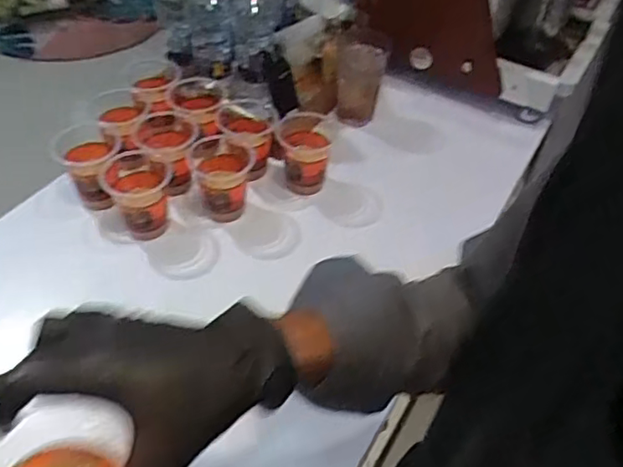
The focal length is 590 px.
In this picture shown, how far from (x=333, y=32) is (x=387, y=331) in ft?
2.555

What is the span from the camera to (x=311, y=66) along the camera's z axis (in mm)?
1066

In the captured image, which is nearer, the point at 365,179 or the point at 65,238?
the point at 65,238

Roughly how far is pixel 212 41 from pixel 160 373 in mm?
675

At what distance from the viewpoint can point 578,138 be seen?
33.9 centimetres

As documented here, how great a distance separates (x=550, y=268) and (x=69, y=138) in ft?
2.225

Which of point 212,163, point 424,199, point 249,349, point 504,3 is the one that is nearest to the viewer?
point 249,349

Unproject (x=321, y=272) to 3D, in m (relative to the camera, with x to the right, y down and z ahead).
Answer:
(0.007, 0.030, 0.455)

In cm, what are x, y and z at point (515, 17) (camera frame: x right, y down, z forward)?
(35.7, -37.9, 103.7)

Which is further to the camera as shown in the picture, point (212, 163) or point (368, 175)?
point (368, 175)

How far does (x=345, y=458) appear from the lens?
0.633m

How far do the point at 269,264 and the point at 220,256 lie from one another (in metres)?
0.068

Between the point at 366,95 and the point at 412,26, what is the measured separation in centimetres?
14.6

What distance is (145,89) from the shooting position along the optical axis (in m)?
0.901

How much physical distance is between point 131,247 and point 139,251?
0.013 m

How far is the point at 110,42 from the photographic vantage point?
8.420 feet

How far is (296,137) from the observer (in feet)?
2.897

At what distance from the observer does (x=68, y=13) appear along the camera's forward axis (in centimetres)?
245.9

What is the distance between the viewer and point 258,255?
2.679ft

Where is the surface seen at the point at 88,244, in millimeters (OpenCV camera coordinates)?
(-298, 15, 792)

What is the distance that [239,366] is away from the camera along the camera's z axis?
13.09 inches

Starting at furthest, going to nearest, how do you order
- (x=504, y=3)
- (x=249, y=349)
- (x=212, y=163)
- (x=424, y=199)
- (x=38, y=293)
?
(x=504, y=3) → (x=424, y=199) → (x=212, y=163) → (x=38, y=293) → (x=249, y=349)
